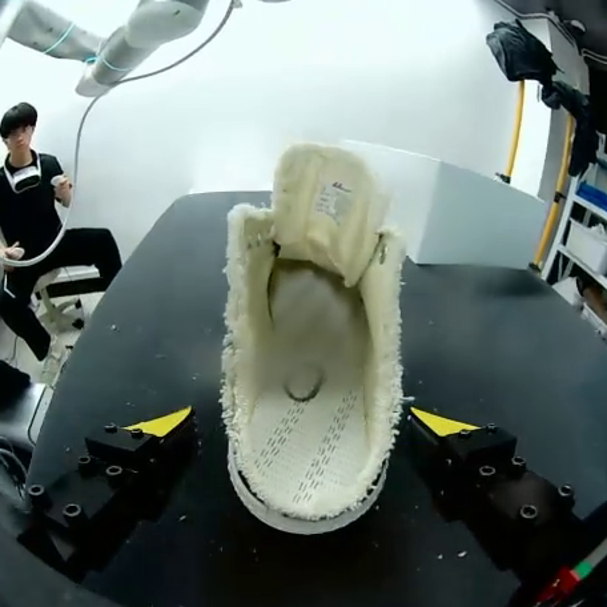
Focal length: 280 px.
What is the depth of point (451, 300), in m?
0.280
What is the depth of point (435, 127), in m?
1.197
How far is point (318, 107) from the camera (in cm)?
111.3
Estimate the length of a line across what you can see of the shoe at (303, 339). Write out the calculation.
Real size ≈ 7.4 cm
Endpoints: (227, 338), (398, 341)
Size in pixels = √((398 − 227)² + (341 − 338)²) = 171 px
